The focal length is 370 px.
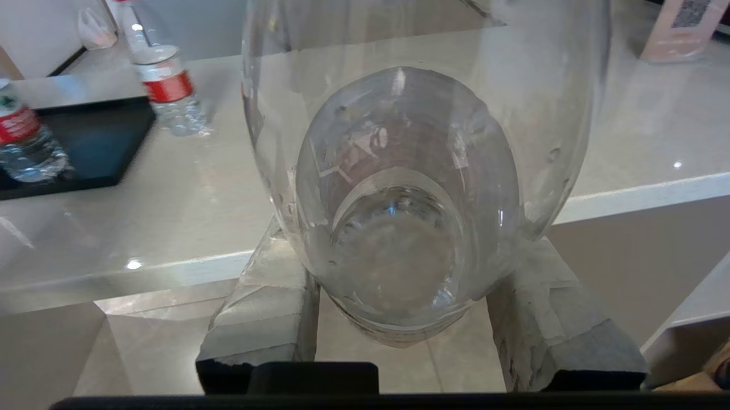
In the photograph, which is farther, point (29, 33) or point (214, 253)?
point (29, 33)

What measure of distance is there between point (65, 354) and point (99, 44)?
3062mm

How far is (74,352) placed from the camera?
1114 millimetres

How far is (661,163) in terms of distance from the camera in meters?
0.416

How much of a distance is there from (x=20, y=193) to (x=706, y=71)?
1001mm

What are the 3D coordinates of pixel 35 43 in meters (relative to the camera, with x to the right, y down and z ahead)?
(-2.552, -1.253, 2.784)

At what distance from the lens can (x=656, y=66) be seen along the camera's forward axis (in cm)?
58.9

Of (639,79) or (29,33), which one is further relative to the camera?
(29,33)

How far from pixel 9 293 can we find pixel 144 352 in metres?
0.921

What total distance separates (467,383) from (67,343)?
3.928 feet

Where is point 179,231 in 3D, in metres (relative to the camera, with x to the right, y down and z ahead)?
(-0.201, 0.027, 0.391)

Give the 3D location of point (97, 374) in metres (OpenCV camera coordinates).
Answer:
(-0.815, 0.508, 1.091)

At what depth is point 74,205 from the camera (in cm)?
43.6

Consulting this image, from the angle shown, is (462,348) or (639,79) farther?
(462,348)

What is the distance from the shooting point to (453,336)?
3.624ft

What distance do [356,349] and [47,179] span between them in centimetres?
85.1

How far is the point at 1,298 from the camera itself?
0.367 meters

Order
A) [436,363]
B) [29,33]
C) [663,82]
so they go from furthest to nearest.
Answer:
[29,33] > [436,363] > [663,82]

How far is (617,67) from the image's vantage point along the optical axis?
0.588 meters

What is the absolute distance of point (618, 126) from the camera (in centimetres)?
46.5

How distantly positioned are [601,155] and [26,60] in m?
3.735

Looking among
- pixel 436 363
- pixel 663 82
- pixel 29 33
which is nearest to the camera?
pixel 663 82

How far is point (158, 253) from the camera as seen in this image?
1.220 ft
